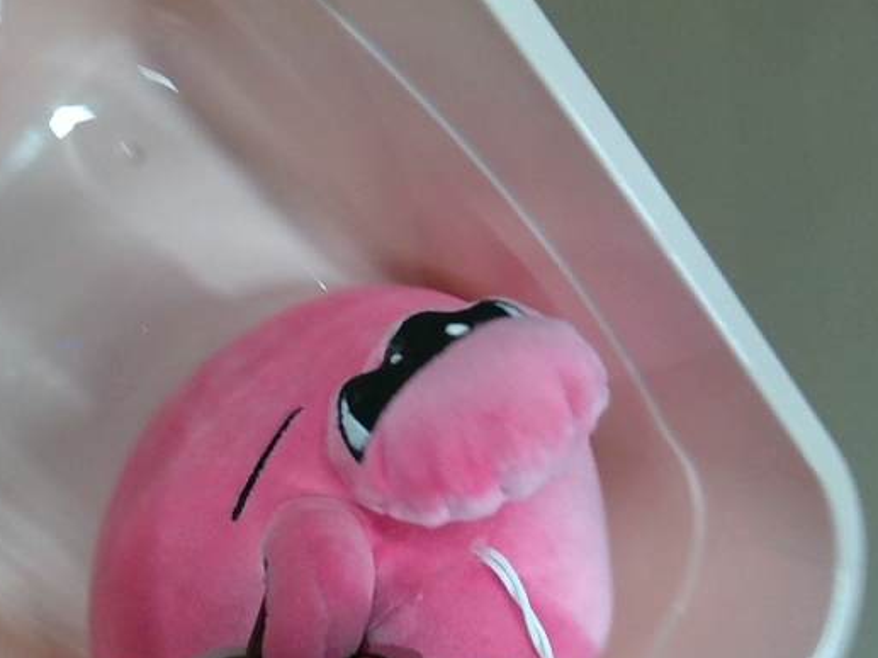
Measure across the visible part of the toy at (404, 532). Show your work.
True span ~ 14.0 cm
Edge pixels: (100, 538), (603, 529)
Span in pixels = sqrt((603 - 100)**2 + (538 - 529)**2) = 503 px
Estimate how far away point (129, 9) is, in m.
0.237
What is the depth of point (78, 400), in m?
0.254
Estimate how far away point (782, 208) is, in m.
0.392
